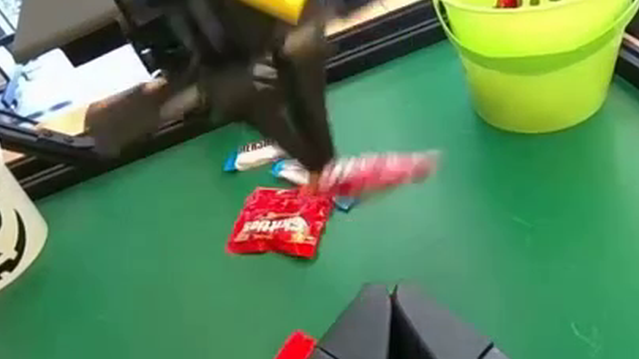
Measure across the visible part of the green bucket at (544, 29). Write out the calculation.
Physical span ≈ 12.2 cm
Edge pixels: (446, 32), (623, 32)
Span in the image = 623 − 446 = 177 px
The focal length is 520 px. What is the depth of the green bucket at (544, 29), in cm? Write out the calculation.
Distance from the camera = focal length × physical span ÷ span in the image = 520 × 12.2 ÷ 177 = 35.8 cm
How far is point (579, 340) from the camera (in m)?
0.292
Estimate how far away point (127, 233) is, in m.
0.471
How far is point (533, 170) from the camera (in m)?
0.392
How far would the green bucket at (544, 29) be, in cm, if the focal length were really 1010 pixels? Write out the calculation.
Distance from the camera = focal length × physical span ÷ span in the image = 1010 × 12.2 ÷ 177 = 69.6 cm
